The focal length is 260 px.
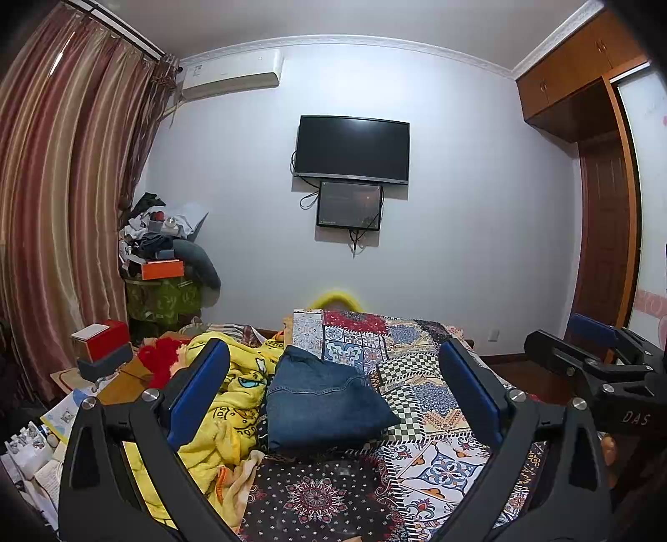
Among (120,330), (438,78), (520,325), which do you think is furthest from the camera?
(520,325)

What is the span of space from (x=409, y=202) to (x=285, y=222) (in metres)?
0.83

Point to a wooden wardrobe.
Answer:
(600, 234)

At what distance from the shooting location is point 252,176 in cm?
161.5

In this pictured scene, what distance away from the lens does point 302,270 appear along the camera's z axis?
1694 mm

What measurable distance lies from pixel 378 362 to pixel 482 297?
131.6 centimetres

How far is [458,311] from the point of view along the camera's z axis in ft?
5.53

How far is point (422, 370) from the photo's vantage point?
2.222 ft

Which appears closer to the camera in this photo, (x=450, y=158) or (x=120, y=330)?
(x=120, y=330)

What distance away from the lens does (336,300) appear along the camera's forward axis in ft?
5.58

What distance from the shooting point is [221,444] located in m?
0.36

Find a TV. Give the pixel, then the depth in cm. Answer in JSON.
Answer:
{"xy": [352, 150], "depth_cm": 149.6}

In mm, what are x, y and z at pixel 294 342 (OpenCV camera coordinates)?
(-123, 227, 754)

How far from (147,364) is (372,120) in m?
1.72

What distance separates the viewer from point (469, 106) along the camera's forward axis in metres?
1.45

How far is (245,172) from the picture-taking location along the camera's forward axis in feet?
5.29

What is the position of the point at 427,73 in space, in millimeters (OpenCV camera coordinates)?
(712, -1490, 1430)

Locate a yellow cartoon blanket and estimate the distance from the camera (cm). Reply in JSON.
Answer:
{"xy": [234, 392], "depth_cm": 50.4}

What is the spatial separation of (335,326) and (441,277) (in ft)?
3.55

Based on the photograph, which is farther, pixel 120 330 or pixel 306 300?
pixel 306 300

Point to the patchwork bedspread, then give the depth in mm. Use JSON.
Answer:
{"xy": [417, 375], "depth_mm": 637}
